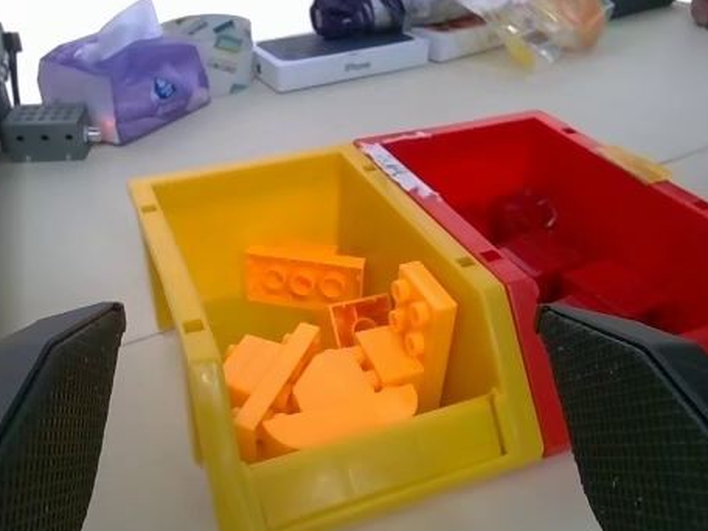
Prompt: Would a sticker reading 'bigger of the pair' be misplaced if it went on the yellow bin located at 328,196 rather than the block located at 283,277?
Response: no

Prompt: If each were laid down on its own shelf, which would need the longer shelf, the block located at 283,277 or the yellow bin located at 328,196?
Response: the yellow bin

